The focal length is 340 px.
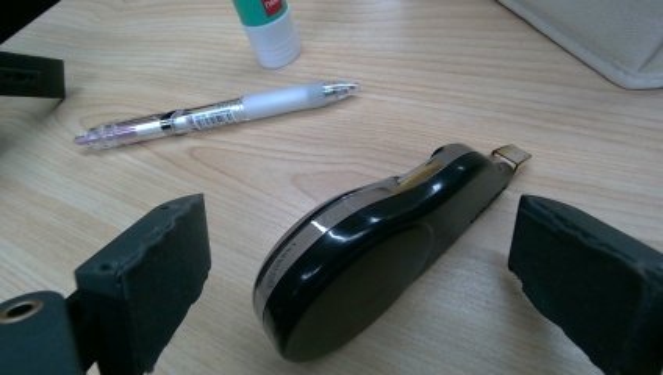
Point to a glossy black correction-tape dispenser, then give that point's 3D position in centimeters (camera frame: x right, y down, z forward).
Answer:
(376, 250), at (1.0, 1.4, 7.6)

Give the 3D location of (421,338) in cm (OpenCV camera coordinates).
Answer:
(2.6, 4.4, 9.8)

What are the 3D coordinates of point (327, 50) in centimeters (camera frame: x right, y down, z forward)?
(-0.2, -7.4, 18.4)

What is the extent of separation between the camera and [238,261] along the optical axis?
12.4 centimetres

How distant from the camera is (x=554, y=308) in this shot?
74mm

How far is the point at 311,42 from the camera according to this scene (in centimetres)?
19.1

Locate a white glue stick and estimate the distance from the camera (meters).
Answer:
(268, 28), 0.166 meters

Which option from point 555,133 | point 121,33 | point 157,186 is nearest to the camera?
point 555,133

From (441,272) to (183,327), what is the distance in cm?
8.7

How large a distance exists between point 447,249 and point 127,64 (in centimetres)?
22.9

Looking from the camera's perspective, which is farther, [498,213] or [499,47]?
[499,47]

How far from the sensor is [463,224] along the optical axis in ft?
0.34

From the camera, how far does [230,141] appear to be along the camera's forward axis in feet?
0.53

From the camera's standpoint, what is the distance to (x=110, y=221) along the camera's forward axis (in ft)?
0.49

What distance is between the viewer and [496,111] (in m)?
0.14

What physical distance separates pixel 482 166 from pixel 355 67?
101mm

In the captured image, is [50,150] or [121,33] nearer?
[50,150]

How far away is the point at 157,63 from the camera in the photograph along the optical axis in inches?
8.45

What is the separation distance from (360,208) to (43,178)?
18.4 cm

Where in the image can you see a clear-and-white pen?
(218, 116)
